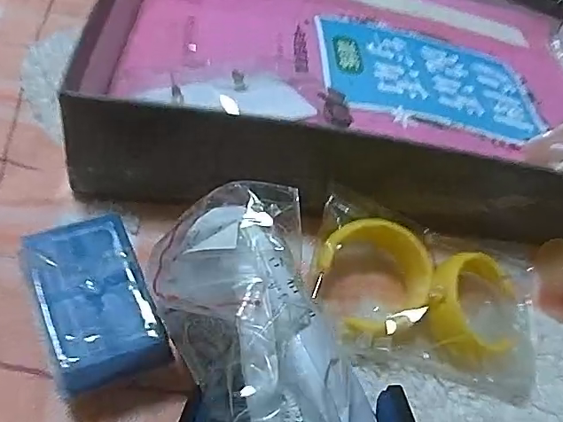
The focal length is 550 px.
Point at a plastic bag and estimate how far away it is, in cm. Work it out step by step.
Pixel: (269, 364)
Edges: (195, 382), (338, 338)
Size in the image = sqrt((338 - 195)**2 + (382 - 338)**2) = 150 px
Real size ~ 3.1 cm
Distance = focal length * real size / size in the image = 550 * 3.1 / 150 = 11.4 cm
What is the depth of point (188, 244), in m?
0.123
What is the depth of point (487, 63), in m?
0.294
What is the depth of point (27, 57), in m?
0.215
